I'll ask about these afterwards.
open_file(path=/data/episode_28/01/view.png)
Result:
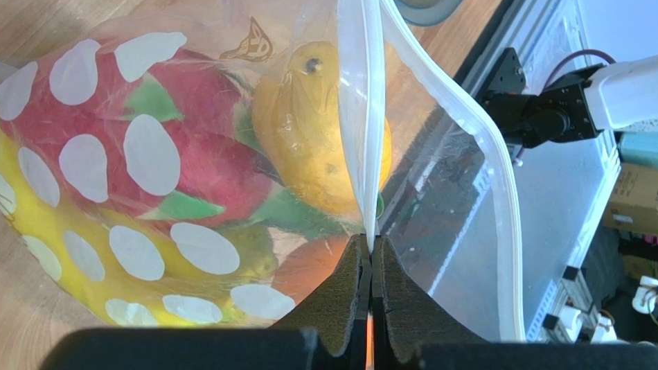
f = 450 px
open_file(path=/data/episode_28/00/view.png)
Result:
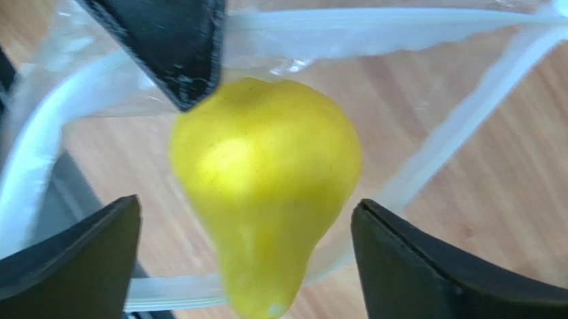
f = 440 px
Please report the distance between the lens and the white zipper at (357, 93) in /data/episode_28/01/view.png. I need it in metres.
0.124 m
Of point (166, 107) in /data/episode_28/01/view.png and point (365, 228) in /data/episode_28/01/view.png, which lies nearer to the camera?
point (365, 228) in /data/episode_28/01/view.png
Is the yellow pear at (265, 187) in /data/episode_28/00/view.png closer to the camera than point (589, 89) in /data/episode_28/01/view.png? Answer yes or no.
yes
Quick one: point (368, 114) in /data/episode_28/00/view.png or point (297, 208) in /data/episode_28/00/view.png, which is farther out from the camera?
point (368, 114) in /data/episode_28/00/view.png
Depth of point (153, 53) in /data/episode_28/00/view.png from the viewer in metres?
0.106 m
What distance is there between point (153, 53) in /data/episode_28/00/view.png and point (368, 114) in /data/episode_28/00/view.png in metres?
0.251 m
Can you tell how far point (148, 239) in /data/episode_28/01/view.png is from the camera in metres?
0.205 m
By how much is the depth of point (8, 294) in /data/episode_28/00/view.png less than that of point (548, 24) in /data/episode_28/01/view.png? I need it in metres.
0.583 m
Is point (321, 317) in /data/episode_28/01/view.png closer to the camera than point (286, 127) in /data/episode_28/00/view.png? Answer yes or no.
yes
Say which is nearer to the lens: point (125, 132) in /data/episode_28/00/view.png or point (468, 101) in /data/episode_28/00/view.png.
point (468, 101) in /data/episode_28/00/view.png
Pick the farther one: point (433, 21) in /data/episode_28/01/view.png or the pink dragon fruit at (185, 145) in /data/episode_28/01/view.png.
point (433, 21) in /data/episode_28/01/view.png
